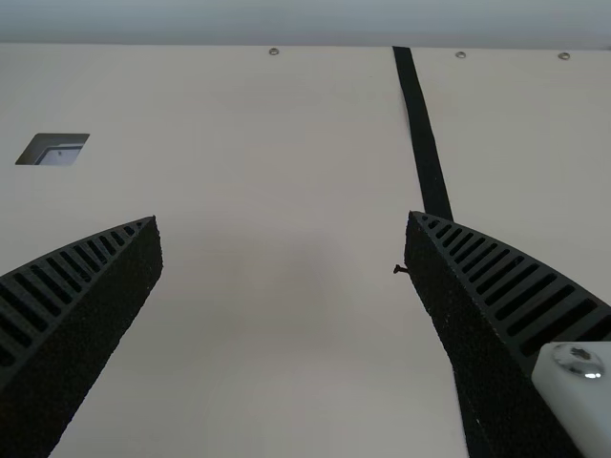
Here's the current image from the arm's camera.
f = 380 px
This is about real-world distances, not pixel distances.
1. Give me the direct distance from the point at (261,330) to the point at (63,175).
273 millimetres.
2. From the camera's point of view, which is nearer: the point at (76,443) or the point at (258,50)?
The point at (76,443).
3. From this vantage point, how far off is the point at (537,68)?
492 millimetres.
